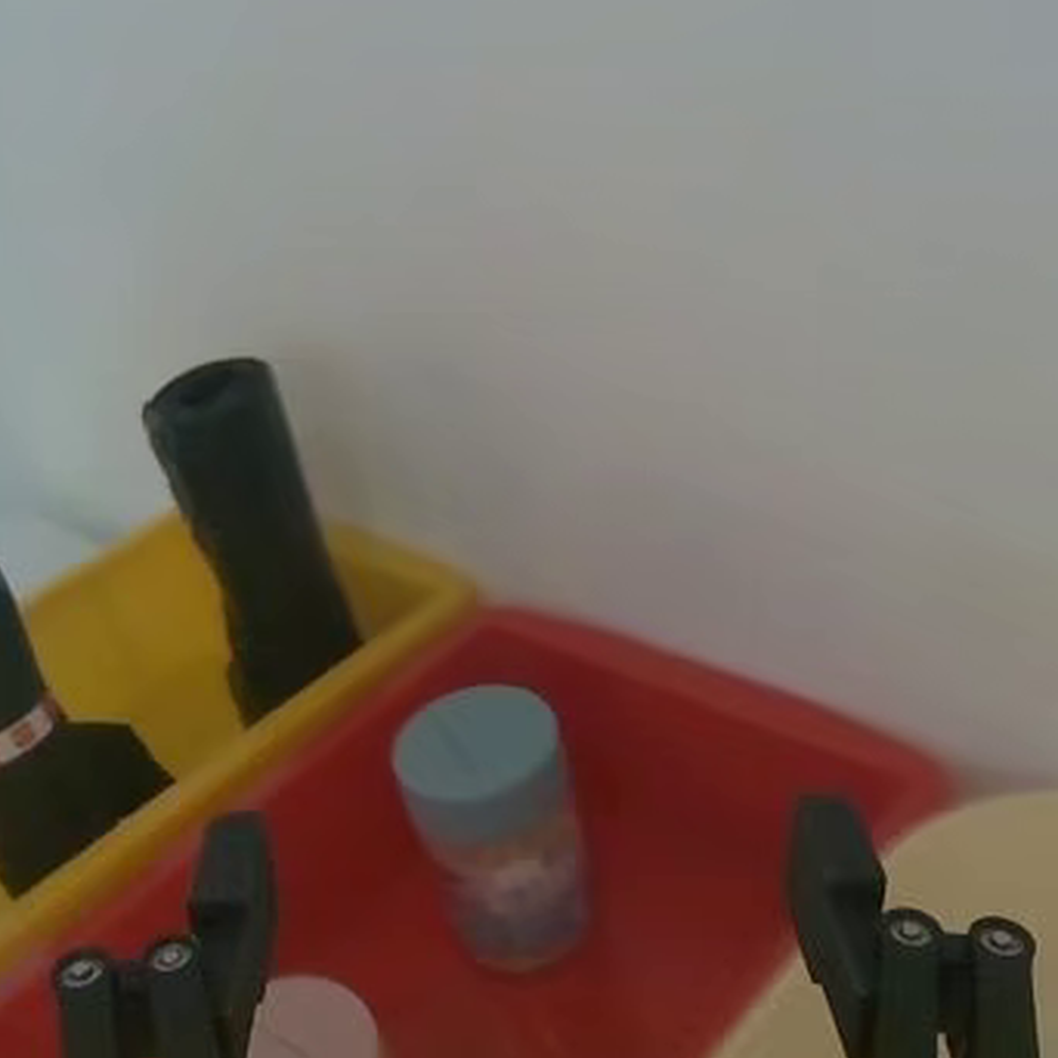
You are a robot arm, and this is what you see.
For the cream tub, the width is 4.6 cm.
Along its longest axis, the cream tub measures 9.0 cm.
